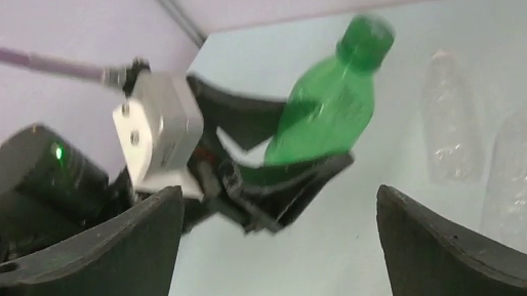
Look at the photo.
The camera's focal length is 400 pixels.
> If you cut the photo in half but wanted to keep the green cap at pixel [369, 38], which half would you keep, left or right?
Right
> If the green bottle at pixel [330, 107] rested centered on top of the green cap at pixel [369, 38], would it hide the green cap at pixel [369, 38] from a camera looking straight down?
Yes
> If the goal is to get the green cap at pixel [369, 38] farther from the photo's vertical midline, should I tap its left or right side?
Left
